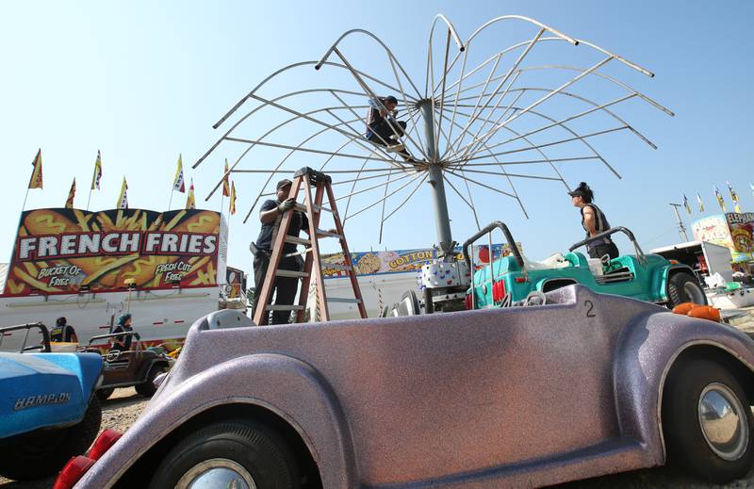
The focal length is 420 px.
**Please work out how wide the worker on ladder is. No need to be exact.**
0.5m.

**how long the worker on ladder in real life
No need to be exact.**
1.4m.

